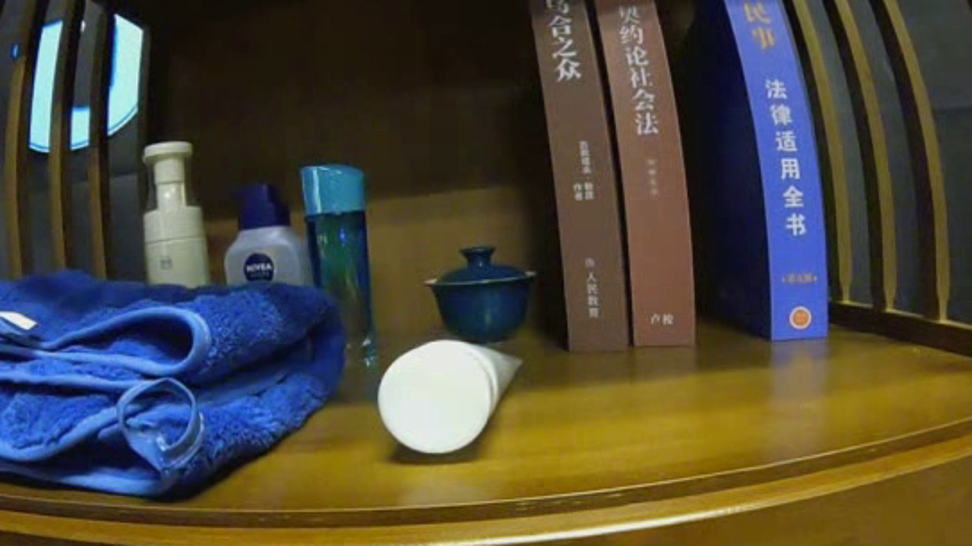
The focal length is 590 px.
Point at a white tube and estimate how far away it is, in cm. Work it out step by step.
Pixel: (444, 394)
Edge pixels: (387, 369), (489, 420)
Span in pixels = √((489 - 387)² + (420 - 369)²) = 114 px
Real span ≈ 3.7 cm
Depth = focal length × real span / span in pixels = 590 × 3.7 / 114 = 19.1 cm
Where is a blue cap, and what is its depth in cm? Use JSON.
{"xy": [262, 201], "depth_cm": 37.2}
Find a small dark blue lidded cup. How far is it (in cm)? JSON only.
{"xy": [480, 294], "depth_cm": 36.8}
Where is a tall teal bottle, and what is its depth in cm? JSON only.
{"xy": [341, 249], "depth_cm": 35.0}
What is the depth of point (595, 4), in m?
0.295
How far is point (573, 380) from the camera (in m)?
0.275
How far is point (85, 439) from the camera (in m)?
0.156
